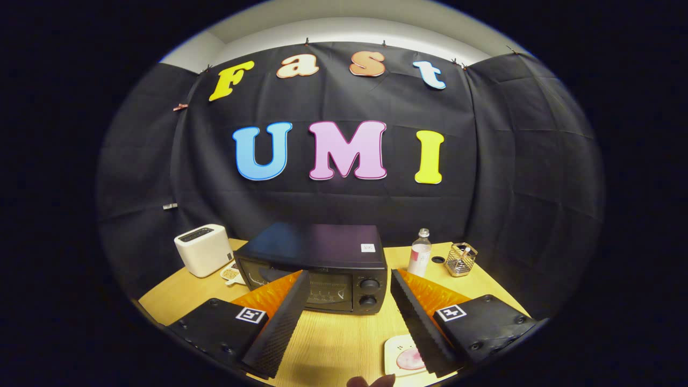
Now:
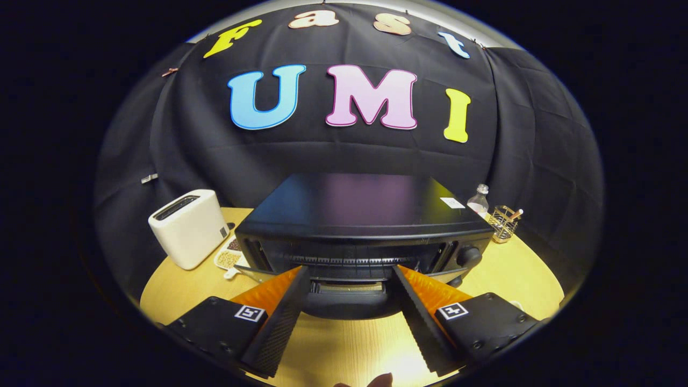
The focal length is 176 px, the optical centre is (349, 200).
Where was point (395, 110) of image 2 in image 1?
[366, 162]
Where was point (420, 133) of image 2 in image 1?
[391, 181]
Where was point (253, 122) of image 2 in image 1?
[254, 174]
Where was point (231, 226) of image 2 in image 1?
[234, 252]
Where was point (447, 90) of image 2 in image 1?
[418, 133]
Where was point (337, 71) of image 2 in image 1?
[317, 128]
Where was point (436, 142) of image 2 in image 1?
[407, 187]
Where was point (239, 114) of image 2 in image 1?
[243, 165]
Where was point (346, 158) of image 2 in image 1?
[327, 206]
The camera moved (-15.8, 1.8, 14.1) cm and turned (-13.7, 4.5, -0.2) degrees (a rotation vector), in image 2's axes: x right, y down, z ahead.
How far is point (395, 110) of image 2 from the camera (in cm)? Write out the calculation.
Match in image 1: (366, 162)
Lens distortion: too large to triangulate
Depth by eye ≈ 59.1 cm
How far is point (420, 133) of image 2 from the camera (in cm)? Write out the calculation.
Match in image 1: (391, 181)
Lens distortion: too large to triangulate
Depth by eye ≈ 64.0 cm
